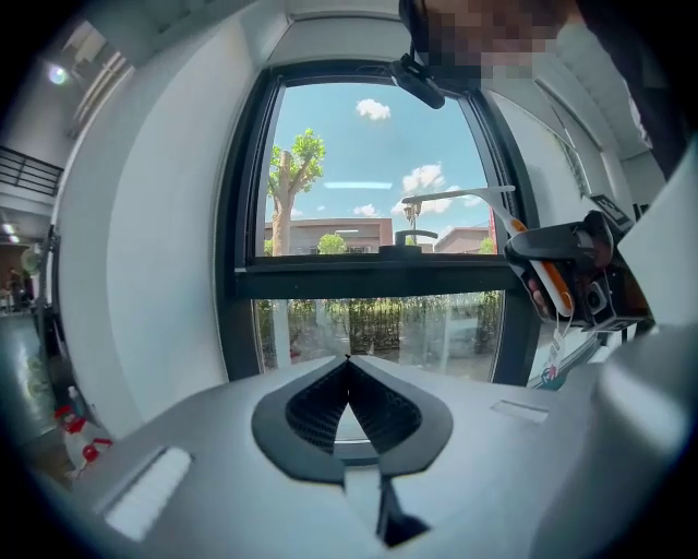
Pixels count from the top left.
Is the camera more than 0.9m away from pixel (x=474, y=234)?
No.
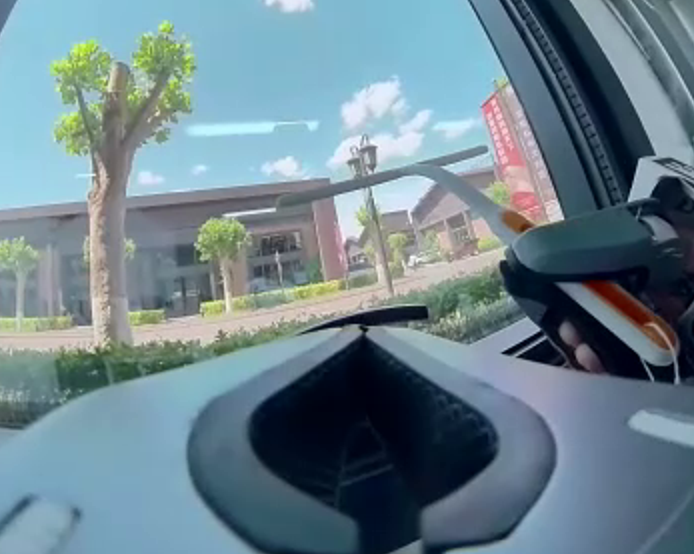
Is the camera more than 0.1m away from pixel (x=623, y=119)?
Yes.
